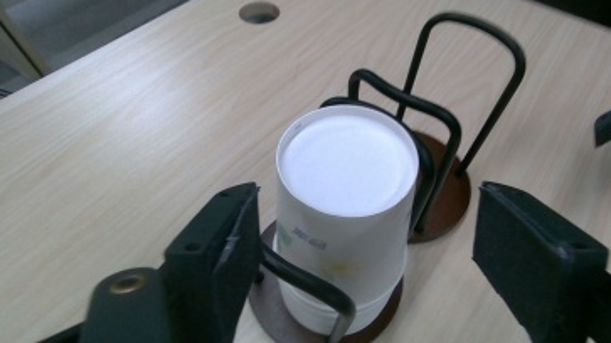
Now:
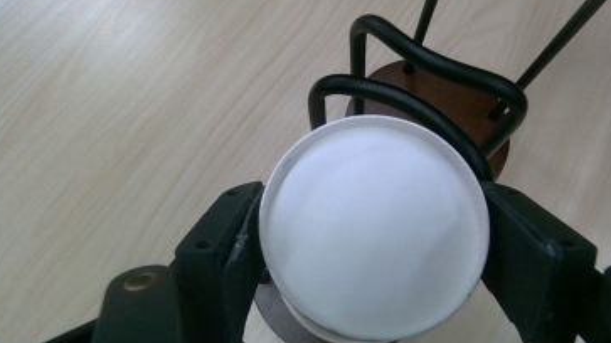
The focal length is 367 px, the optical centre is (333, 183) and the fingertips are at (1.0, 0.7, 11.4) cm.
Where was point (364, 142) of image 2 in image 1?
[349, 125]
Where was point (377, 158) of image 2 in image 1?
[358, 137]
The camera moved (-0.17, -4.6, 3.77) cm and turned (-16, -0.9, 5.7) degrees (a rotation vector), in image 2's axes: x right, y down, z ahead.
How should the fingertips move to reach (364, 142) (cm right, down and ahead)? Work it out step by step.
Match in image 1: (349, 125)
Lens distortion: small
With the camera's turn undone = (349, 125) rotated by (16, 0.9, -5.7) degrees = (345, 10)
Parallax in y = 10 - 142 = -132 px
Pixels from centre = 10 - 183 = -173 px
Depth = (focal length · move down - pixels from centre · move ahead) / parallax = (367 · (-4.6) - (-173) · 3.77) / (-132) = (-1688.2 - (-652.21)) / (-132) = -1035.99 / (-132) = 7.8 cm
Right of the camera = (x - centre x) · depth / focal length = (364 - 333) · 7.8 / 367 = 0.7 cm
Down from the camera = (y - centre y) · depth / focal length = (142 - 183) · 7.8 / 367 = -0.9 cm
From the fingertips = (right, down, depth) - fingertips = (0.7, -0.9, 7.8) - (1.0, 0.7, 11.4) = (-0.3, -1.6, -3.6) cm
Between the fingers? no
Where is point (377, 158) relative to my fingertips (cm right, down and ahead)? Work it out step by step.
Match in image 1: (358, 137)
Lens distortion: small
With the camera's turn undone = (358, 137) rotated by (16, 0.9, -5.7) degrees = (356, 23)
Parallax in y = 23 - 158 = -135 px
Pixels from centre = 23 - 183 = -160 px
Depth = (focal length · move down - pixels from centre · move ahead) / parallax = (367 · (-4.6) - (-160) · 3.77) / (-135) = (-1688.2 - (-603.2)) / (-135) = -1085 / (-135) = 8.0 cm
Right of the camera = (x - centre x) · depth / focal length = (377 - 333) · 8.0 / 367 = 1.0 cm
Down from the camera = (y - centre y) · depth / focal length = (158 - 183) · 8.0 / 367 = -0.5 cm
From the fingertips = (right, down, depth) - fingertips = (1.0, -0.5, 8.0) - (1.0, 0.7, 11.4) = (0.0, -1.2, -3.4) cm
Between the fingers? no
